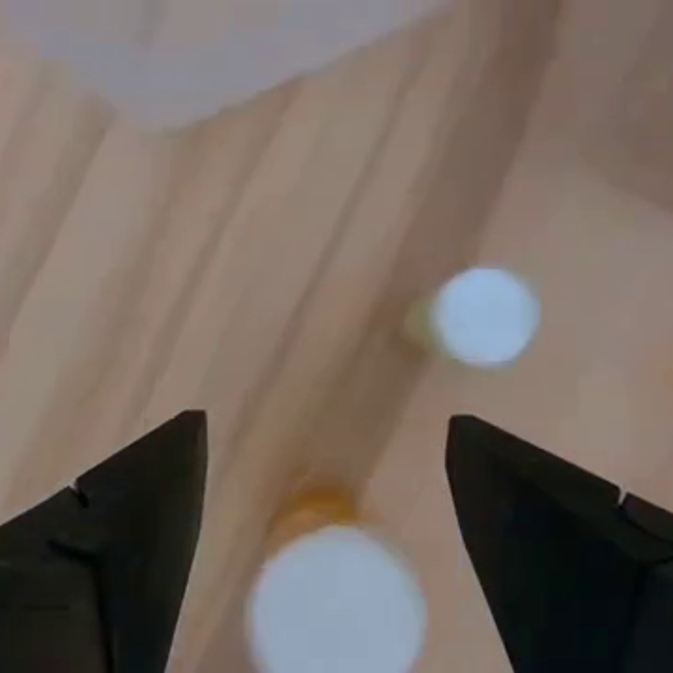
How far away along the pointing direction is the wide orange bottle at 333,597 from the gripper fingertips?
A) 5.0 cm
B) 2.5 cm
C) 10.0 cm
B
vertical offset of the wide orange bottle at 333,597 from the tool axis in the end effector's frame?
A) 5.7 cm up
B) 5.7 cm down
B
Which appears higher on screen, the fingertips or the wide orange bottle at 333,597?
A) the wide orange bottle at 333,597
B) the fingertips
B
